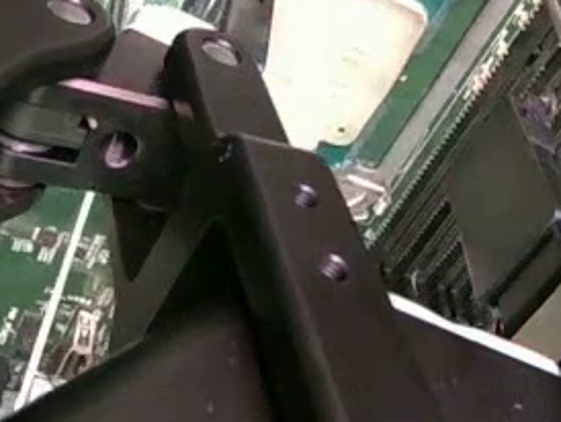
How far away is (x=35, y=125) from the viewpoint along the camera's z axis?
0.100 m

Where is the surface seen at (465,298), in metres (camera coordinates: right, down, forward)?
(0.049, 0.023, 0.217)

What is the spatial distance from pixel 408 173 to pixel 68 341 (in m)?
0.106

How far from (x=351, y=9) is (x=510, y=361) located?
3.54 inches

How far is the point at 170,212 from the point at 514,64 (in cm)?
9.8

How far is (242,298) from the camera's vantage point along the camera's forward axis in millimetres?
81

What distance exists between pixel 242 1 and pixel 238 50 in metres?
0.027

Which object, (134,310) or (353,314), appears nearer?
(353,314)

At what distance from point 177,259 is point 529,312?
54 mm

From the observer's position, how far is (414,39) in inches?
6.45

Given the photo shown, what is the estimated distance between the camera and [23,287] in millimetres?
221

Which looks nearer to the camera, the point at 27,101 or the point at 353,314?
the point at 353,314

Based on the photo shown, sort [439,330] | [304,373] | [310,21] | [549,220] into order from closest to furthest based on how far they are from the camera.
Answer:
1. [304,373]
2. [439,330]
3. [549,220]
4. [310,21]

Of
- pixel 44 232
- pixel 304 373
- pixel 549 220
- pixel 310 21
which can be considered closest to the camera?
pixel 304 373

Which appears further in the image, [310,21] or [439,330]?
[310,21]

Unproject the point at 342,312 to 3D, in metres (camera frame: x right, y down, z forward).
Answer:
(0.006, 0.009, 0.074)

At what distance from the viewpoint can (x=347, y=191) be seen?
19.5 centimetres

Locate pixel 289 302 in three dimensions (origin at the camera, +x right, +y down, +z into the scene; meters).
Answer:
(0.001, 0.008, 0.073)

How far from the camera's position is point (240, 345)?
7.5cm

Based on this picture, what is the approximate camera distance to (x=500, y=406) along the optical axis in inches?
3.30

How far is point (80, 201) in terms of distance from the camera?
0.202 m

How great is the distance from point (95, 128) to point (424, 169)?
0.360ft

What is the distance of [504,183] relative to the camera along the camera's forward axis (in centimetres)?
13.8
